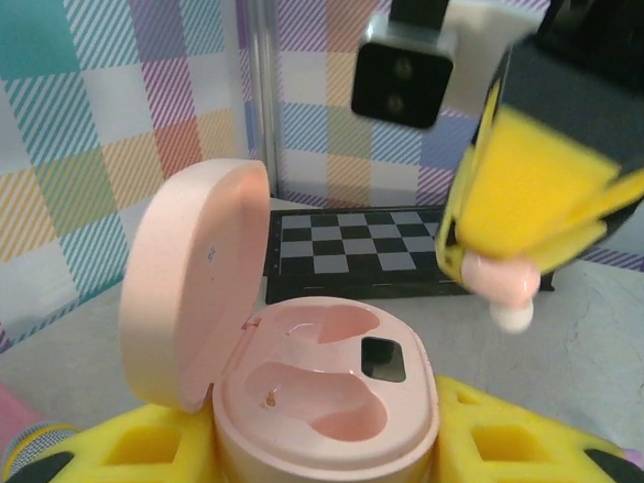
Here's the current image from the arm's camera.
dist the spot at pixel (445, 117) to the spot at pixel (601, 134) (centimeters)	61.0
depth to the spot at pixel (268, 412) (centimeters)	6.6
the spot at pixel (601, 134) distance from lens (centimeters)	11.3
camera depth of the spot at pixel (445, 117) (centimeters)	68.6
the spot at pixel (213, 289) distance from lens (centimeters)	7.4
distance between the spot at pixel (268, 412) and the spot at pixel (249, 96) (centimeters)	78.5
